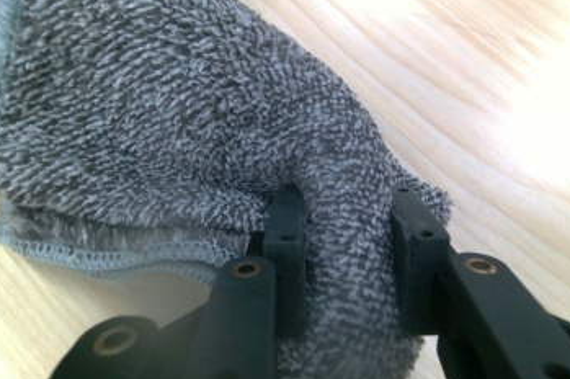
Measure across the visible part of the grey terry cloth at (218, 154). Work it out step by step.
True size ≈ 6.2 cm
Edge pixels: (161, 269), (280, 32)
Size in pixels = √((280 − 161)² + (269 − 32)²) = 265 px
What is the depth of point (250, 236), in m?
0.080
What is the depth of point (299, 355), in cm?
6.5
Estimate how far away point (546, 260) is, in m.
0.132
